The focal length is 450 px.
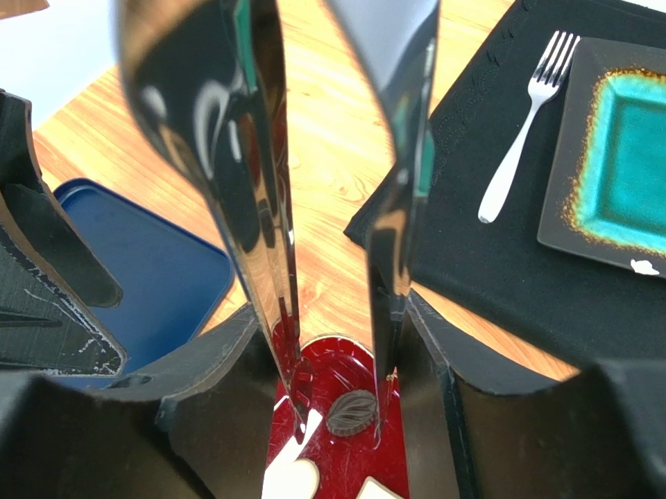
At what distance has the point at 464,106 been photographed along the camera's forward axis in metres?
0.386

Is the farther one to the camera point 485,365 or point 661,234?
point 661,234

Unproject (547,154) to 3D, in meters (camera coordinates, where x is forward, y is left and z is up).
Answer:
(0.354, -0.171, 0.076)

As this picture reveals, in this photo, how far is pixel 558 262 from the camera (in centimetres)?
31.3

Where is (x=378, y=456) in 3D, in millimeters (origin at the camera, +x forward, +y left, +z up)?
(278, -28, -129)

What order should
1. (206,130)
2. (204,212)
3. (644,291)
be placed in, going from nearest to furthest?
(206,130), (644,291), (204,212)

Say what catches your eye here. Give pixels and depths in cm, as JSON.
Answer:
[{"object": "dark ridged chocolate", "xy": [352, 413], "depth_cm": 27.8}]

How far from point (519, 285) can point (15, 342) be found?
0.285 meters

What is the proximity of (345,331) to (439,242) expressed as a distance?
0.094 meters

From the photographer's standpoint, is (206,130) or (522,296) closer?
(206,130)

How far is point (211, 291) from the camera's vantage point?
0.338 metres

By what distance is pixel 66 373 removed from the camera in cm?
18.9

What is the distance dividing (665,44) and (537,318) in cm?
30.0

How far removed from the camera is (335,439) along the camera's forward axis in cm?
28.5

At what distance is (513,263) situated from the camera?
315 mm

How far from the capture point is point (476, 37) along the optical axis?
0.429 meters

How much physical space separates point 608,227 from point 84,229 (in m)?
0.408

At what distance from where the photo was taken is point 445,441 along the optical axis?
6.8cm
